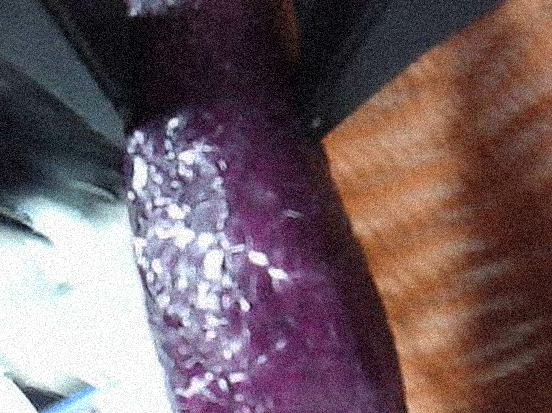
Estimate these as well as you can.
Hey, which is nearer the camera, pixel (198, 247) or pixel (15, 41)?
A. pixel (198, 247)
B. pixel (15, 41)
B
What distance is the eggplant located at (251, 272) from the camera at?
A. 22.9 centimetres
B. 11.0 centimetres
B
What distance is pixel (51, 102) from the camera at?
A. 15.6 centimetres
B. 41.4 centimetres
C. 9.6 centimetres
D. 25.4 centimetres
D
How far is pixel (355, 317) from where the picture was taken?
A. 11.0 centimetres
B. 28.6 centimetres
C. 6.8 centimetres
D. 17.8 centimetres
A
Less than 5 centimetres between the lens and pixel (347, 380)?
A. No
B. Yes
A
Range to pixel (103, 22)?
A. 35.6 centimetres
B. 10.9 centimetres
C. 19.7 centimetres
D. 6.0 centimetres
B
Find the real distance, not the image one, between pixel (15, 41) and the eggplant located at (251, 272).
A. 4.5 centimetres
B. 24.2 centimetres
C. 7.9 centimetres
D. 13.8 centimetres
A
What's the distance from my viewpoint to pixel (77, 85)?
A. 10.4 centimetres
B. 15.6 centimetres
A
